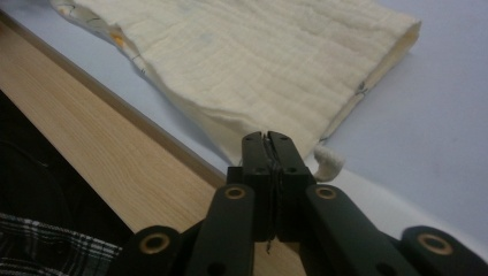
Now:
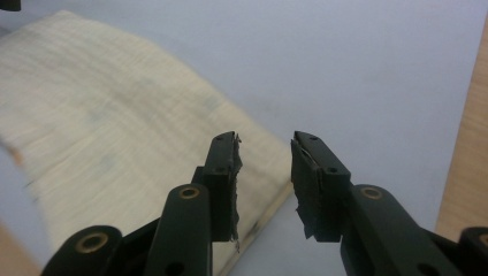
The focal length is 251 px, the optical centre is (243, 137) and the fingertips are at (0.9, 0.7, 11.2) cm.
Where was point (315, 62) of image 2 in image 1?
out of view
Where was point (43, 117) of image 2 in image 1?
[138, 9]
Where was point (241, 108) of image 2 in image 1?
out of view
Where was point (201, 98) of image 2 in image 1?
out of view
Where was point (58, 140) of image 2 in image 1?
[155, 23]
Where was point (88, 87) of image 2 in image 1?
out of view
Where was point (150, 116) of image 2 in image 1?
[242, 1]
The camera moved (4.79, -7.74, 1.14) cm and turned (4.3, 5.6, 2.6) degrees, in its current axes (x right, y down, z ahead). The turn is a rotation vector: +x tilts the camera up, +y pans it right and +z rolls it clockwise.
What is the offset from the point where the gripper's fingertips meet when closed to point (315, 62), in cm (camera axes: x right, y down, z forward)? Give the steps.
Same point in image 1: out of view, so can't triangulate
Estimated depth ≈ 22.6 cm
Right of the camera = (x - centre x) · depth / focal length = (315 - 243) · 22.6 / 251 = 6.5 cm
Down from the camera = (y - centre y) · depth / focal length = (62 - 137) · 22.6 / 251 = -6.8 cm
From the fingertips = (right, down, depth) - fingertips = (6.5, -6.8, 22.6) - (0.9, 0.7, 11.2) = (5.6, -7.5, 11.4) cm
Between the fingers? no
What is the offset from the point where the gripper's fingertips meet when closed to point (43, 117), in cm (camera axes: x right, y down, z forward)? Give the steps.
Same point in image 1: (138, 9)
Lens distortion: small
Without the rotation = (138, 9) rotated by (-4.3, -5.6, -2.6) degrees = (107, 32)
Parallax in y = 32 - 117 = -85 px
Pixels from centre = 32 - 137 = -105 px
Depth = (focal length · move down - pixels from centre · move ahead) / parallax = (251 · (-7.74) - (-105) · 1.14) / (-85) = (-1942.74 - (-119.7)) / (-85) = -1823.04 / (-85) = 21.4 cm
Right of the camera ≈ -17.3 cm
Down from the camera ≈ -1.7 cm
From the fingertips = (right, down, depth) - fingertips = (-17.3, -1.7, 21.4) - (0.9, 0.7, 11.2) = (-18.2, -2.4, 10.2) cm
Between the fingers? no
